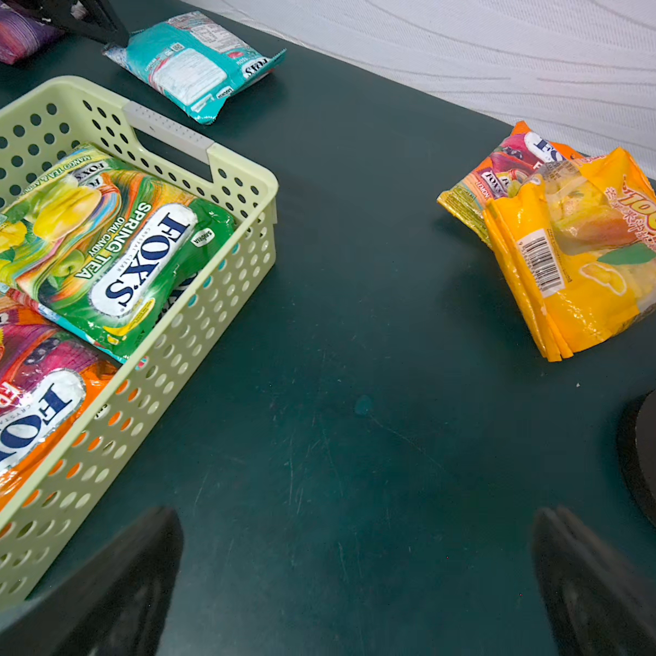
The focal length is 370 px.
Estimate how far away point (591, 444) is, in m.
0.297
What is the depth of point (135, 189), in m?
0.299
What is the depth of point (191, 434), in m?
0.267
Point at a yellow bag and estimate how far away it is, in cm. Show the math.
Pixel: (592, 253)
Edges: (537, 173), (630, 324)
Span in the image = √((630 − 537)² + (324 − 173)²) = 177 px
Real span ≈ 13.8 cm
Depth = focal length × real span ÷ span in the image = 370 × 13.8 ÷ 177 = 28.8 cm
